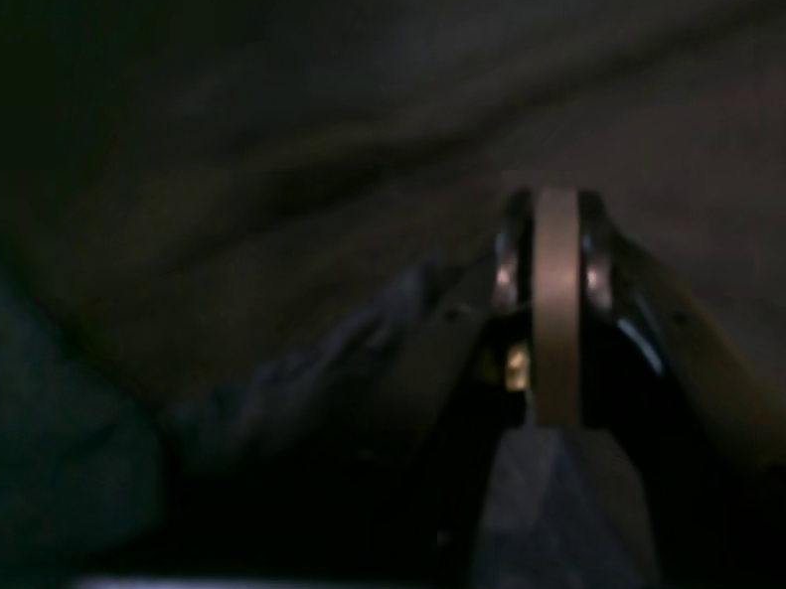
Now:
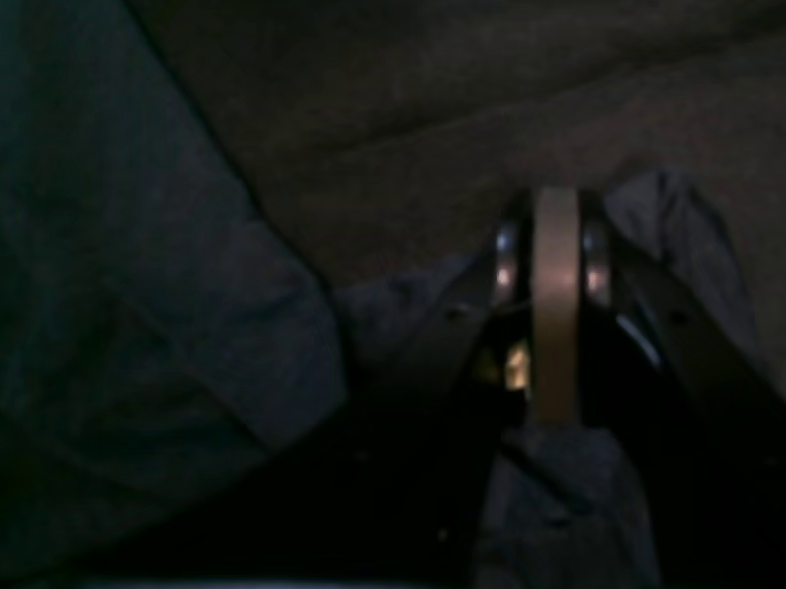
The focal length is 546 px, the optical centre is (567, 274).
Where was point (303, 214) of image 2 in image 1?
[143, 329]
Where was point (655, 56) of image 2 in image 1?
[451, 145]
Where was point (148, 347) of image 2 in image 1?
[4, 477]
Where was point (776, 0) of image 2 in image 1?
[550, 84]
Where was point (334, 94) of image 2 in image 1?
[162, 215]
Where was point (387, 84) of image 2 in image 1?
[210, 200]
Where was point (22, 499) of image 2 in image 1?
out of view
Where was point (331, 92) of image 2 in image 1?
[159, 213]
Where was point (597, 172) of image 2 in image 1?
[412, 254]
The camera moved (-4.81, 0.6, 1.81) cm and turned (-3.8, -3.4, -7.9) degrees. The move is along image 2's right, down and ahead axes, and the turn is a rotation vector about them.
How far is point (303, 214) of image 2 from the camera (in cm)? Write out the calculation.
Same point in image 1: (143, 329)
Lens distortion: small
Corrected for the turn = (143, 329) rotated by (3.8, 3.4, 7.9) degrees = (192, 237)
Disparity in x = 192 - 303 = -111 px
Pixels from centre = 192 - 567 = -375 px
Depth = (focal length × move right - pixels from centre × move ahead) / disparity = (546 × (-4.81) - (-375) × 1.81) / (-111) = (-2626.26 - (-678.75)) / (-111) = -1947.51 / (-111) = 17.5 cm
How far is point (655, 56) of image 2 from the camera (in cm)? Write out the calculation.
Same point in image 1: (451, 145)
Lens distortion: small
Corrected for the turn = (451, 145) rotated by (3.8, 3.4, 7.9) degrees = (504, 95)
Disparity in x = 504 - 655 = -151 px
Pixels from centre = 504 - 567 = -63 px
Depth = (focal length × move right - pixels from centre × move ahead) / disparity = (546 × (-4.81) - (-63) × 1.81) / (-151) = (-2626.26 - (-114.03)) / (-151) = -2512.23 / (-151) = 16.6 cm
